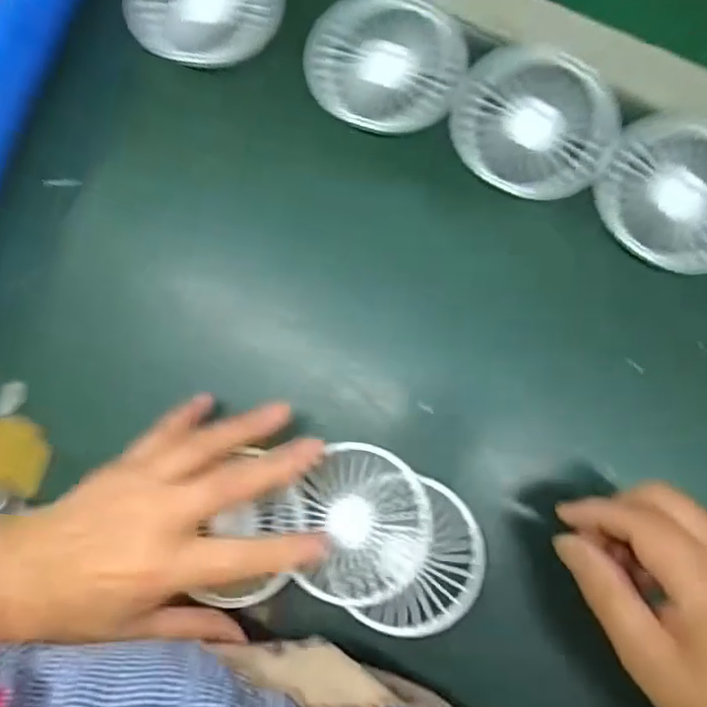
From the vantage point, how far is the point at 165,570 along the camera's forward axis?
307 mm

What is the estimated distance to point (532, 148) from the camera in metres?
0.373

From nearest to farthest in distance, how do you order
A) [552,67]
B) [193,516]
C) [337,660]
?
[337,660] → [193,516] → [552,67]

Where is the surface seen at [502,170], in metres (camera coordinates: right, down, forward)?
(0.091, -0.112, 0.374)

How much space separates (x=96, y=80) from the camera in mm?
438

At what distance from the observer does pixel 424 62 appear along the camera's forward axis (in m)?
0.382

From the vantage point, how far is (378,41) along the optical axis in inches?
15.14

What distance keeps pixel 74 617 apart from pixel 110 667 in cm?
5.7

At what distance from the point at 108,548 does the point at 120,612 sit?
0.031 m

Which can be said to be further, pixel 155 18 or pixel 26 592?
pixel 155 18

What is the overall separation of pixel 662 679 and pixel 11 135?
1.573 feet

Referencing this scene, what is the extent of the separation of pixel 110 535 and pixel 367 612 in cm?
14.8

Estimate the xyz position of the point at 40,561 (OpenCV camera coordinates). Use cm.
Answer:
(-15.0, 10.0, 29.3)

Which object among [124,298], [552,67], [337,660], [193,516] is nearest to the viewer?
[337,660]

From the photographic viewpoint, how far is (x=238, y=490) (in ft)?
1.037

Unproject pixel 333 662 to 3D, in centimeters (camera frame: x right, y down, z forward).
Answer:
(-0.9, 13.9, 27.5)

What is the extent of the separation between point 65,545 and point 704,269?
377mm

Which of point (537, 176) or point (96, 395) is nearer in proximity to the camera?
point (537, 176)

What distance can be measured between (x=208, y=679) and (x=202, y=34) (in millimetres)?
374

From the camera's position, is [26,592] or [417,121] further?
[417,121]

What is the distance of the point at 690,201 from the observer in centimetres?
35.1

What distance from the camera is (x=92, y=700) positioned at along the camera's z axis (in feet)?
0.732

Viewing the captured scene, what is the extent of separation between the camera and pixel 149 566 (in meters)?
0.305
